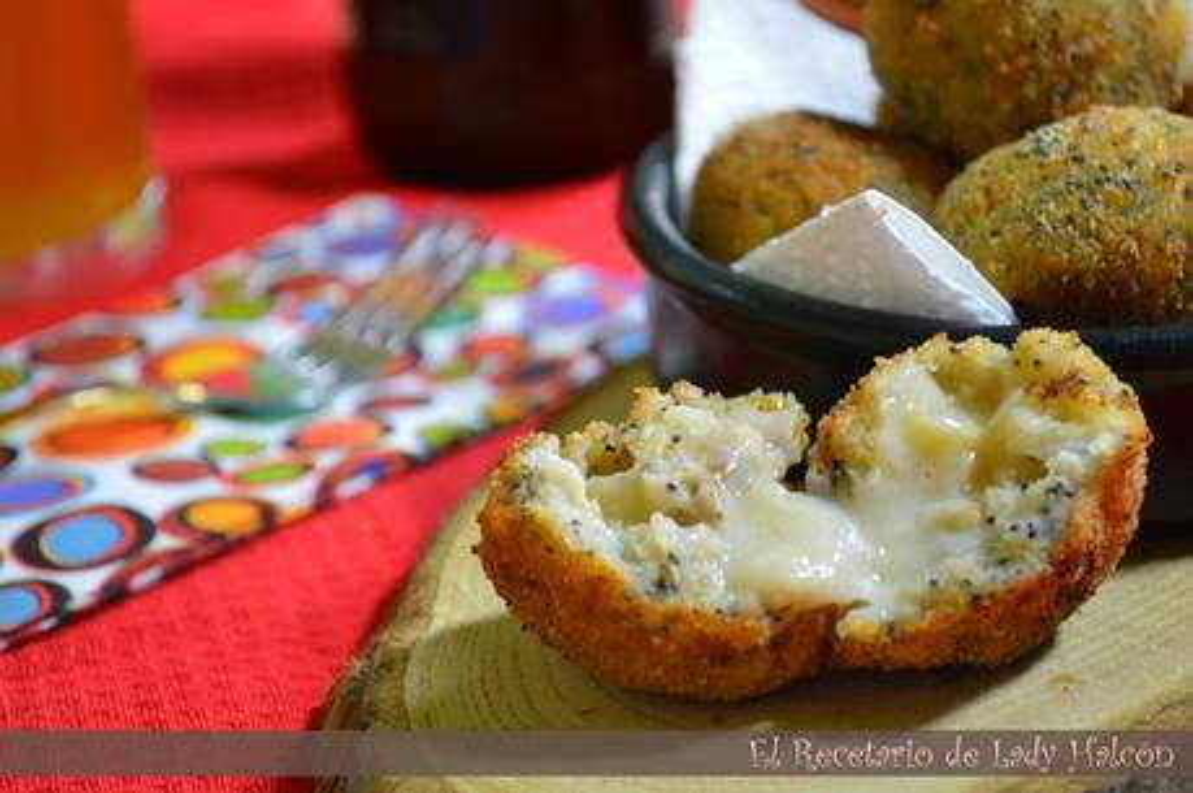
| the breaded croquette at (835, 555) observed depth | 35.1 cm |
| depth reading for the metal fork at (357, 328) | 49.9 cm |
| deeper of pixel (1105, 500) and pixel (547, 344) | pixel (547, 344) |
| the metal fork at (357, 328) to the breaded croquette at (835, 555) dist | 16.8 cm |
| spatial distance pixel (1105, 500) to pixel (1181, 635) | 2.6 cm |
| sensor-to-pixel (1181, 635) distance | 36.2 cm |
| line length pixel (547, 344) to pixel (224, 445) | 7.0 cm |
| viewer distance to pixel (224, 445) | 45.8 cm |
